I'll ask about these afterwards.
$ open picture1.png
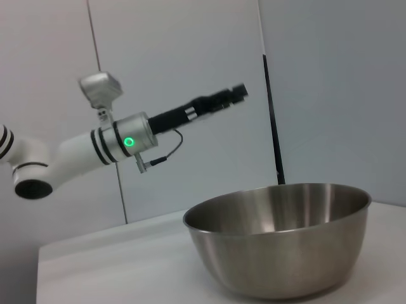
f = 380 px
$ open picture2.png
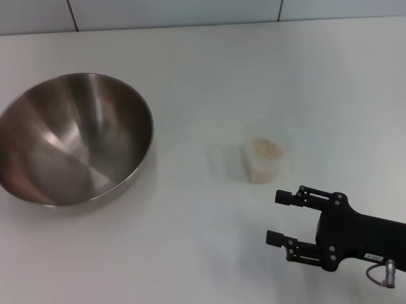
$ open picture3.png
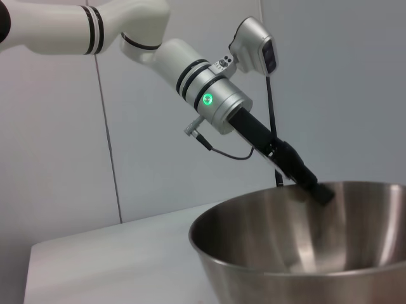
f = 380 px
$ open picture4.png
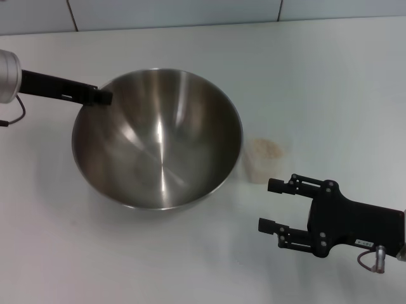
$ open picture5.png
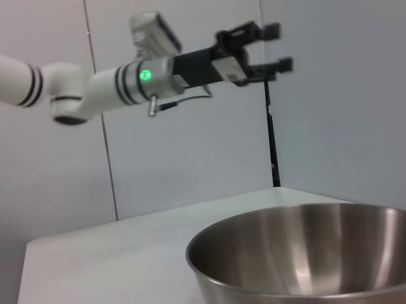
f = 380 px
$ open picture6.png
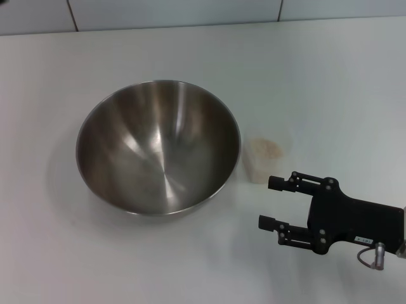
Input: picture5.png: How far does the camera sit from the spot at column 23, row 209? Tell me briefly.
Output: It's about 766 millimetres away.
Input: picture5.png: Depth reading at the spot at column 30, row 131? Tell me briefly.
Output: Maybe 762 millimetres.
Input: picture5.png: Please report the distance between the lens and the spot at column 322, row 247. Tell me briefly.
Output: Roughly 423 millimetres.
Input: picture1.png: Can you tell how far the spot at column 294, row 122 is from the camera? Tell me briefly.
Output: I'd say 920 millimetres.
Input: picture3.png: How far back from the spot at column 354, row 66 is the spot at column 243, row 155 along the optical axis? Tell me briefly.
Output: 242 millimetres, approximately.
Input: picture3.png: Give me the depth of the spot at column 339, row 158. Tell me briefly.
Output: Approximately 792 millimetres.
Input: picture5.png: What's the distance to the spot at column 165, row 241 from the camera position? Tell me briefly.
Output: Close to 665 millimetres.
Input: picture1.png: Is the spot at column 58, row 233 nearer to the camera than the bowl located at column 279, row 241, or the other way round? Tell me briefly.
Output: the bowl located at column 279, row 241
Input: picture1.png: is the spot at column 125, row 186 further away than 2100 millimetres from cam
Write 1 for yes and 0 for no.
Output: 0
